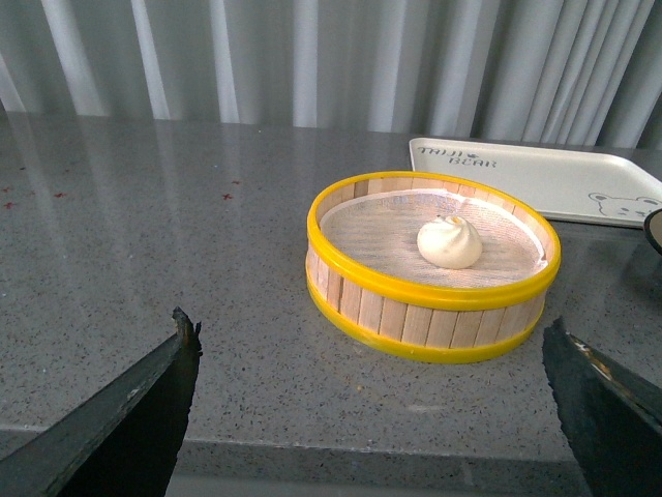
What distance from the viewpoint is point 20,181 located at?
21.55 inches

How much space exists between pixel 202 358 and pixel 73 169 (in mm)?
458

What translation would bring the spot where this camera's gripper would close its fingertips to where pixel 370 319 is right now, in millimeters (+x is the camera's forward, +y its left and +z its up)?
(198, -20, -25)

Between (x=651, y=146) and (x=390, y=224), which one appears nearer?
(x=390, y=224)

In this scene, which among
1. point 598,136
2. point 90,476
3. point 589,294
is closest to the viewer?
point 90,476

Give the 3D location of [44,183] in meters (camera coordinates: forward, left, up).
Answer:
(0.545, 0.380, 0.094)

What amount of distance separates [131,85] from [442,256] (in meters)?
0.732

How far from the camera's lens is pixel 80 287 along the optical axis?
1.177ft

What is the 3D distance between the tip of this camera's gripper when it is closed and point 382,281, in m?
0.181

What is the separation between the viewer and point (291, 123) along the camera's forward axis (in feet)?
2.744

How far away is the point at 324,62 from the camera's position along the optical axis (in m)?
0.736

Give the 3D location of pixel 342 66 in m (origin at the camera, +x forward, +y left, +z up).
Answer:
(0.757, -0.023, 0.346)

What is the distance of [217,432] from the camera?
0.245 metres

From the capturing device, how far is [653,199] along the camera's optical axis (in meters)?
0.599

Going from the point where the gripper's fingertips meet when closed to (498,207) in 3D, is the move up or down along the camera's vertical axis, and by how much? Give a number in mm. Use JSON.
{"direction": "up", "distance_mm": 69}

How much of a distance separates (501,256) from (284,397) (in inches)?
9.34

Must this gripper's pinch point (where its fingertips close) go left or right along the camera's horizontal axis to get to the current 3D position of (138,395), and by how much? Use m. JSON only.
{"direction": "left", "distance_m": 0.043}

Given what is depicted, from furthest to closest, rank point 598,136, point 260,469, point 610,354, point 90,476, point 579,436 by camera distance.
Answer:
point 598,136
point 610,354
point 260,469
point 579,436
point 90,476

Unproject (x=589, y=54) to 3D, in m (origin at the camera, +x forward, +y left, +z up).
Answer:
(0.691, -0.437, 0.338)

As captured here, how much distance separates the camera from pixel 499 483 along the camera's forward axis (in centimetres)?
24.6

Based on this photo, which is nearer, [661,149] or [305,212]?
[305,212]

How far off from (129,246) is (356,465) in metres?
0.312

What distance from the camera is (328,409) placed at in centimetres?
26.3

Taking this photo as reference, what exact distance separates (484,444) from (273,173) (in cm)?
46.8

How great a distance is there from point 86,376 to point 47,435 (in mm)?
249

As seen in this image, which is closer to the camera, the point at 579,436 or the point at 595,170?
the point at 579,436

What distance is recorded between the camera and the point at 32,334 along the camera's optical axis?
1.005 feet
